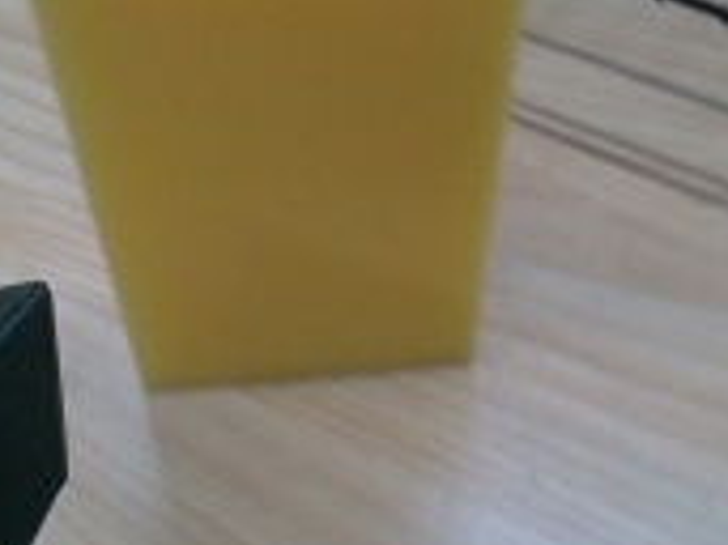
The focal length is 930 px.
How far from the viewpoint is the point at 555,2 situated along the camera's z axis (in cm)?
28.6

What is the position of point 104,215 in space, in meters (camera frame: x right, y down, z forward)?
(-0.043, -0.009, 0.153)

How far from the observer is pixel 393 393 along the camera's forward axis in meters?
0.19

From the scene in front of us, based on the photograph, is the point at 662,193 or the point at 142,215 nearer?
the point at 142,215

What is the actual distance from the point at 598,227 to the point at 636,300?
23mm

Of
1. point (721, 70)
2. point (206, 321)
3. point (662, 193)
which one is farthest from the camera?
point (721, 70)

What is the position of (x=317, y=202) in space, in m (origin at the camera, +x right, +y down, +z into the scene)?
(-0.008, -0.012, 0.156)

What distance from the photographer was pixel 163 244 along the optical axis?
159 mm

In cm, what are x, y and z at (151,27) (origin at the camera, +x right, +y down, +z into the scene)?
(-3.0, -3.4, 12.9)

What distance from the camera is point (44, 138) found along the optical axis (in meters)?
0.24

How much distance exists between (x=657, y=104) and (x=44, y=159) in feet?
0.54

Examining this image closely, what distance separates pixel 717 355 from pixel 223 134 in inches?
4.64

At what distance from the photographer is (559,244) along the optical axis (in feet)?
0.72

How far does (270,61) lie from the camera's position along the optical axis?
0.14 metres

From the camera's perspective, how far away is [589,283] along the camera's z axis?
0.21m

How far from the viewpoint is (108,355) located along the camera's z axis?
19.8 cm

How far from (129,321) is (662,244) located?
0.12 m

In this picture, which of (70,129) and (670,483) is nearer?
(70,129)

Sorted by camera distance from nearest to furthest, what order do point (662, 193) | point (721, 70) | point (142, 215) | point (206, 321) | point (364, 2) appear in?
1. point (364, 2)
2. point (142, 215)
3. point (206, 321)
4. point (662, 193)
5. point (721, 70)

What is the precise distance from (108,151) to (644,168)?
14.5 cm

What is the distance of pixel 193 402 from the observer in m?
0.19

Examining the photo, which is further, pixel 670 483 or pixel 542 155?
pixel 542 155
